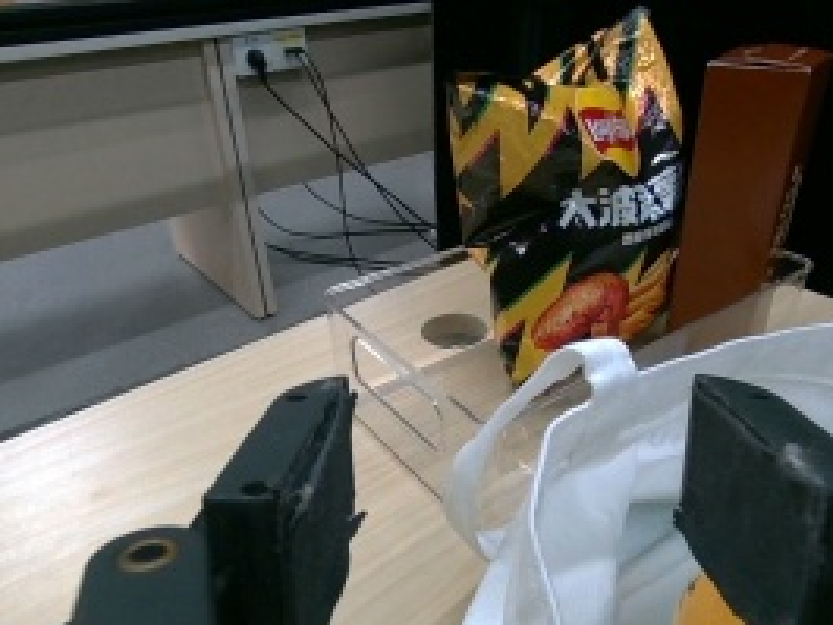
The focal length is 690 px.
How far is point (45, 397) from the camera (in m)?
1.523
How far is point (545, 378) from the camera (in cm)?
21.8
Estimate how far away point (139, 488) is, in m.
0.371
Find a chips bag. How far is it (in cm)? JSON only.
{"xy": [564, 133], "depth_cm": 34.9}
